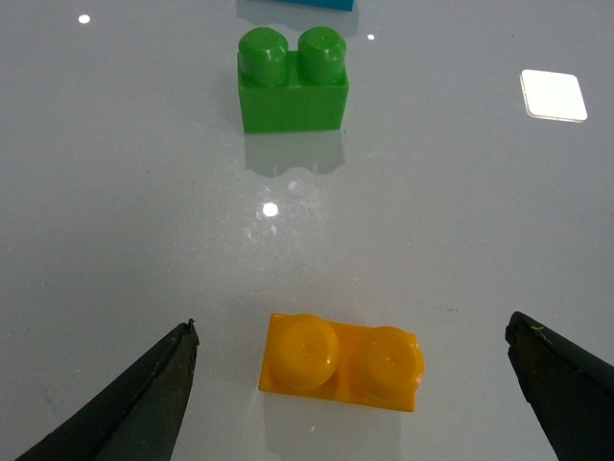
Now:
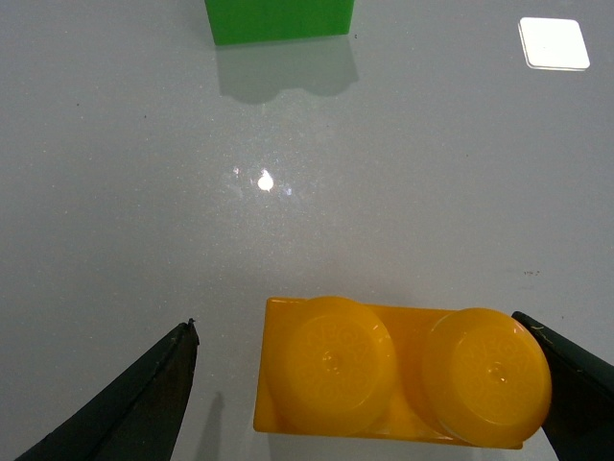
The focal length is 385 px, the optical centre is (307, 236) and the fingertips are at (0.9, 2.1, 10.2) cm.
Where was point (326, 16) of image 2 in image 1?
[325, 116]
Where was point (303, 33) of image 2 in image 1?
[308, 127]
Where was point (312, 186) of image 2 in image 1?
[305, 239]
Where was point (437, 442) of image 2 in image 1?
[364, 403]
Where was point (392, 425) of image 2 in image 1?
[340, 392]
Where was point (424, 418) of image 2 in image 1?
[356, 387]
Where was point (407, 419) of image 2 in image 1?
[347, 388]
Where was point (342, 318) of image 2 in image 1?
[312, 326]
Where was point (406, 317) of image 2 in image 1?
[351, 329]
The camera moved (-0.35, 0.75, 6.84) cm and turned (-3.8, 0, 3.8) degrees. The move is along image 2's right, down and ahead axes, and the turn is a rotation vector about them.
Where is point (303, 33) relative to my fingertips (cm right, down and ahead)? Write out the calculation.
In image 1: (308, 127)
Lens distortion: small
Without the rotation = (308, 127) rotated by (3.8, 0, -3.8) degrees = (300, 99)
Disparity in y = 99 - 33 = 66 px
Pixels from centre = 99 - 236 = -137 px
Depth = (focal length · move down - pixels from centre · move ahead) / disparity = (385 · 0.75 - (-137) · 6.84) / 66 = (288.75 - (-937.08)) / 66 = 1225.83 / 66 = 18.6 cm
Right of the camera = (x - centre x) · depth / focal length = (303 - 307) · 18.6 / 385 = -0.2 cm
Down from the camera = (y - centre y) · depth / focal length = (33 - 236) · 18.6 / 385 = -9.8 cm
Offset = (right, down, depth) - fingertips = (-0.2, -9.8, 18.6) - (0.9, 2.1, 10.2) = (-1.1, -11.9, 8.4) cm
Would the fingertips close on that exact spot? no
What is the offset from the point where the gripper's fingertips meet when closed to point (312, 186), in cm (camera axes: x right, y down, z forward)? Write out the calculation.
In image 1: (305, 239)
Lens distortion: small
Without the rotation = (305, 239) rotated by (3.8, 0, -3.8) degrees = (304, 214)
Disparity in y = 214 - 186 = 28 px
Pixels from centre = 214 - 236 = -22 px
Depth = (focal length · move down - pixels from centre · move ahead) / disparity = (385 · 0.75 - (-22) · 6.84) / 28 = (288.75 - (-150.48)) / 28 = 439.23 / 28 = 15.7 cm
Right of the camera = (x - centre x) · depth / focal length = (312 - 307) · 15.7 / 385 = 0.2 cm
Down from the camera = (y - centre y) · depth / focal length = (186 - 236) · 15.7 / 385 = -2.0 cm
Offset = (right, down, depth) - fingertips = (0.2, -2.0, 15.7) - (0.9, 2.1, 10.2) = (-0.7, -4.1, 5.5) cm
Would the fingertips close on that exact spot? no
